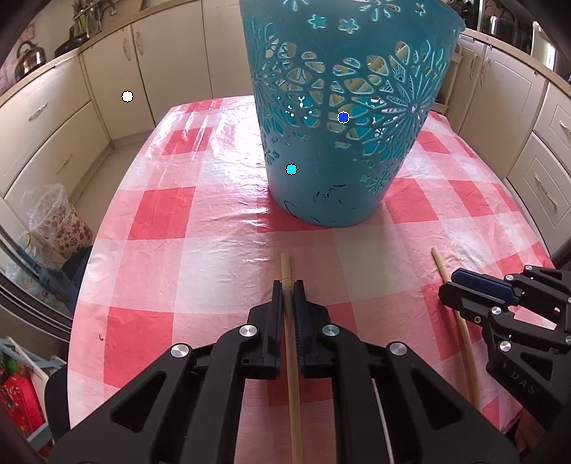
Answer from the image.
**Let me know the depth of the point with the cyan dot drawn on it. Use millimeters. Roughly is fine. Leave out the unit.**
127

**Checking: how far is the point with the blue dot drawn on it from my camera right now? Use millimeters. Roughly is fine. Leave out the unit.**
85

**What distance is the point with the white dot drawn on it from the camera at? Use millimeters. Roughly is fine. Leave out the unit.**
777

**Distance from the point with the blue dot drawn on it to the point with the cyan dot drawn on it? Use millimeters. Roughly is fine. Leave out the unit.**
49

